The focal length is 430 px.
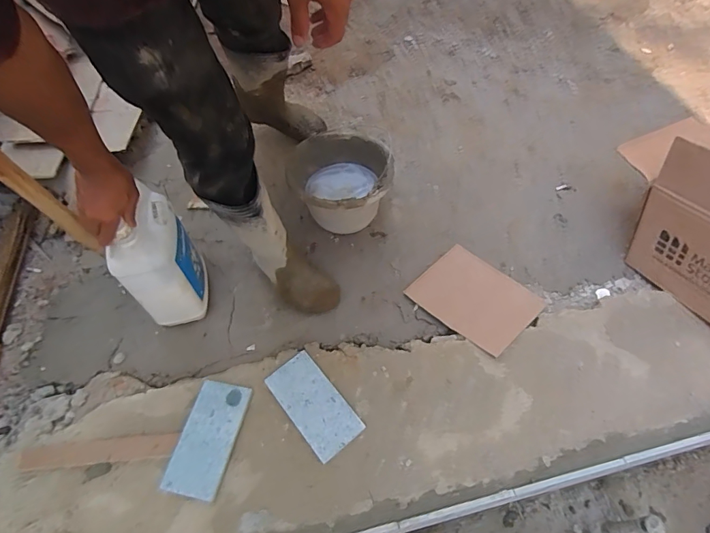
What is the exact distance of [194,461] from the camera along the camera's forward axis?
0.762 m

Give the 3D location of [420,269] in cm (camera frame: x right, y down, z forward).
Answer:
(15.5, 0.7, 100.8)

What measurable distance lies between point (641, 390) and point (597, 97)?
92.0 centimetres

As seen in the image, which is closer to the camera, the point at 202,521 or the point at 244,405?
the point at 202,521

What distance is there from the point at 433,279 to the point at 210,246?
0.589 m

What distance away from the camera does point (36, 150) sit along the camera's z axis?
3.691 ft

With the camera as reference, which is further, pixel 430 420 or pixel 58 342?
pixel 58 342

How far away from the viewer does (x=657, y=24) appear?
1.461 metres

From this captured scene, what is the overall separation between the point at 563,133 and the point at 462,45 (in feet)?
1.722

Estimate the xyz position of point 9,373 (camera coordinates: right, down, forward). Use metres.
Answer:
(-0.759, 0.234, 0.937)

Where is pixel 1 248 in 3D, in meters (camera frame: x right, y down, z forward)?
(-0.918, -0.047, 1.108)

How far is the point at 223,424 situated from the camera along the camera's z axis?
2.612 feet

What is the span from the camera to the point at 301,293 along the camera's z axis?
3.136ft

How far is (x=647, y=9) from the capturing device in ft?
4.937

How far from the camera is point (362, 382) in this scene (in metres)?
0.831

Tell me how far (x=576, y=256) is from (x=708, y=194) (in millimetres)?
296

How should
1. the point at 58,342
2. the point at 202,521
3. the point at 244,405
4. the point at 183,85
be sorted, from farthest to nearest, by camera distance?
the point at 58,342 > the point at 244,405 > the point at 202,521 > the point at 183,85

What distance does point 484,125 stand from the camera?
1.283m

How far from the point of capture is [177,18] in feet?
1.682

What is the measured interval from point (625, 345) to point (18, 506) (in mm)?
1161

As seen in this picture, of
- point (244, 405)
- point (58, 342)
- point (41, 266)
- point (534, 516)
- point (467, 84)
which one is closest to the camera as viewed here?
point (244, 405)

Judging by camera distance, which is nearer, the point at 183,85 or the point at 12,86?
the point at 12,86

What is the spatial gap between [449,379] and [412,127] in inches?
31.13
